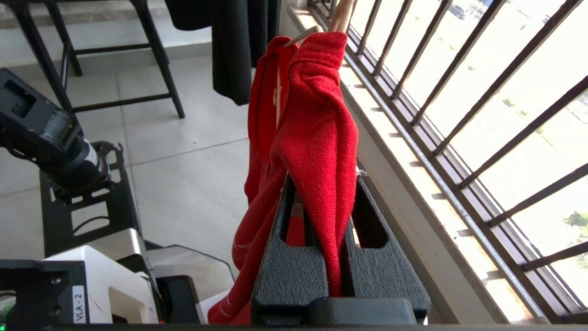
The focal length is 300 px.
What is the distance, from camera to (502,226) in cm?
82.0

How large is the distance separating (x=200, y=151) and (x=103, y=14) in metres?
0.684

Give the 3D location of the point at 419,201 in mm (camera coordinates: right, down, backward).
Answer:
(387, 107, -935)

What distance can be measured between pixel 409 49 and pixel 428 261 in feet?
2.319

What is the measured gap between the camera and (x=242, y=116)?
1.375 meters

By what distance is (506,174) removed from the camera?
2.603 feet

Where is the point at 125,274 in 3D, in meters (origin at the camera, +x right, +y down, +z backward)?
(-0.241, 0.151, -0.416)

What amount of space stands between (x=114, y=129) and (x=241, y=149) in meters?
0.533

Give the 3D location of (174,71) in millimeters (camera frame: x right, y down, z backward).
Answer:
(-604, -472, -1470)

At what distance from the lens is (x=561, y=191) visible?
0.667 meters

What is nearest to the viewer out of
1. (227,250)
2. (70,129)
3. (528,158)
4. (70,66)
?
(70,129)

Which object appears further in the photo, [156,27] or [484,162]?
[156,27]

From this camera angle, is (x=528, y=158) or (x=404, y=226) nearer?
(x=528, y=158)

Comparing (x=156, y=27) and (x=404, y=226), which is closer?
(x=404, y=226)

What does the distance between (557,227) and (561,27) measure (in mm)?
452

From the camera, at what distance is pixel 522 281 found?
0.770 meters

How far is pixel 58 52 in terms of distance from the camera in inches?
48.82

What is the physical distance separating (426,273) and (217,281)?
70.1cm

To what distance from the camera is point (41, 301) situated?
269 millimetres

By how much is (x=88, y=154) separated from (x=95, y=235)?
14.9cm

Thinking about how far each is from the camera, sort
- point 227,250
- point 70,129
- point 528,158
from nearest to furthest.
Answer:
point 70,129 < point 528,158 < point 227,250

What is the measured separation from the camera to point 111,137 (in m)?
1.220

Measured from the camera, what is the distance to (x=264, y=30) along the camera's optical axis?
2.150 ft
